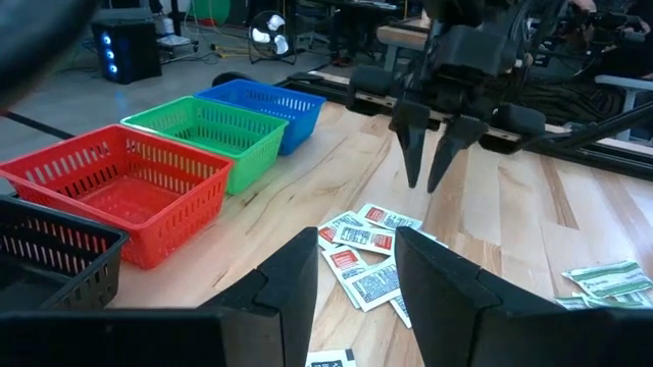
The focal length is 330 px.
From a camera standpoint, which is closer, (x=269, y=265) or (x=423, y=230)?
(x=269, y=265)

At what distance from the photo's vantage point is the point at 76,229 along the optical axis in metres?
0.22

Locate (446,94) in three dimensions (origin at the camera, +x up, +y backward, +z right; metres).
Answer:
(0.087, -0.311, 0.111)

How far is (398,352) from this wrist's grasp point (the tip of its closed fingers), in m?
0.15

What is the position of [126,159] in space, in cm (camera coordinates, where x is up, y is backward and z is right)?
(2.9, -35.1, -21.7)

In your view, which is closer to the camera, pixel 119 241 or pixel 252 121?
pixel 119 241

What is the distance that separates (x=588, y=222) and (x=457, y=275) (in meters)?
0.42

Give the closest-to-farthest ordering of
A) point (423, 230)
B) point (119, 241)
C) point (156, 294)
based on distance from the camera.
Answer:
point (119, 241) < point (156, 294) < point (423, 230)

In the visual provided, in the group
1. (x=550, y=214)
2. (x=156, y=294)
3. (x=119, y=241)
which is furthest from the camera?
(x=550, y=214)

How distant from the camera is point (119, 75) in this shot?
122.44 inches

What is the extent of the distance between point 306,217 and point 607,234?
34.1cm

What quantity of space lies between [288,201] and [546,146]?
44.8cm

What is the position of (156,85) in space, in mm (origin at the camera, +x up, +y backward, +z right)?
(988, -3196, -1675)

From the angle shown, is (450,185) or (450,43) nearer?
(450,43)

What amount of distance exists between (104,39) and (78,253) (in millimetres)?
3566

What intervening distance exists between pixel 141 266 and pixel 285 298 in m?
0.24

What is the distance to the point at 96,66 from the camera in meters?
3.38

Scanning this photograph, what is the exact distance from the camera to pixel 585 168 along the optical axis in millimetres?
517

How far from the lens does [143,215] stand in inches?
12.27

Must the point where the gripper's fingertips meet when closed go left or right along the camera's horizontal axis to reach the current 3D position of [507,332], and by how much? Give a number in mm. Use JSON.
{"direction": "right", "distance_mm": 18}

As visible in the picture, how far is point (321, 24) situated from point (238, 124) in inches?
170.18

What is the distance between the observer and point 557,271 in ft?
1.02

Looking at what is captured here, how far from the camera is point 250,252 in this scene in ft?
0.95

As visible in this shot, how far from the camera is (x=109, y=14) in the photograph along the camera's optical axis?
10.094 ft

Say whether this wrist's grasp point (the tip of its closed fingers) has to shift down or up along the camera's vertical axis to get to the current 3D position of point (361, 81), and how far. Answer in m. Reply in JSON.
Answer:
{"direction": "up", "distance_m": 0.119}

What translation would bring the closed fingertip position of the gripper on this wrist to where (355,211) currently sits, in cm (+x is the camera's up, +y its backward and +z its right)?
(-0.8, -24.6, 1.9)

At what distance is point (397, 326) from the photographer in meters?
0.24
